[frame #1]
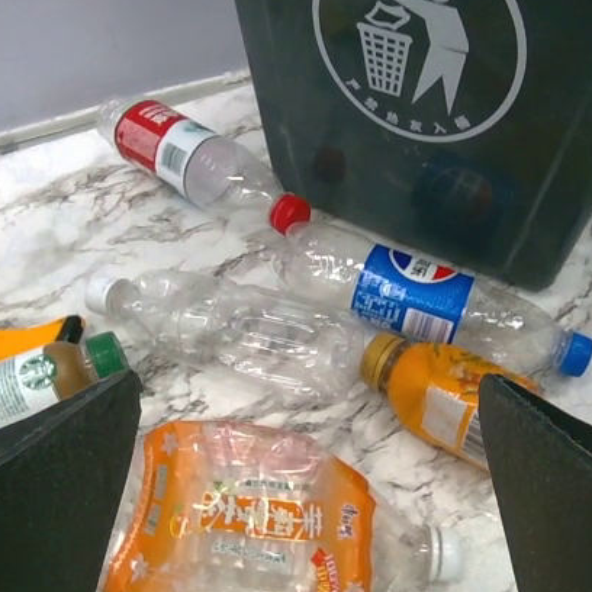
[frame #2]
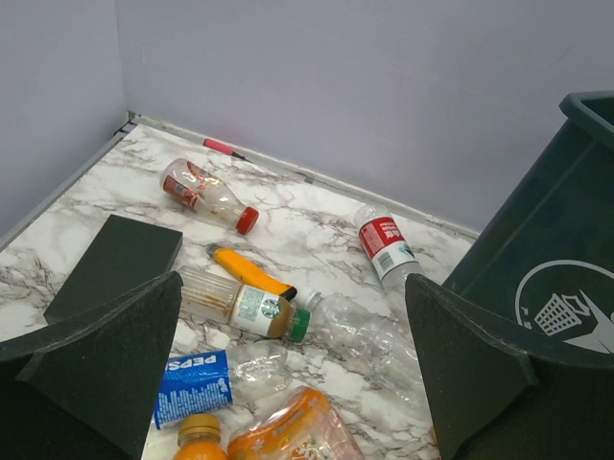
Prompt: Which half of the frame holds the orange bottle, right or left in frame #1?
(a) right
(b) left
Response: a

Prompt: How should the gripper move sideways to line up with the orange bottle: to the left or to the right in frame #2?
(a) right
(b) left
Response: b

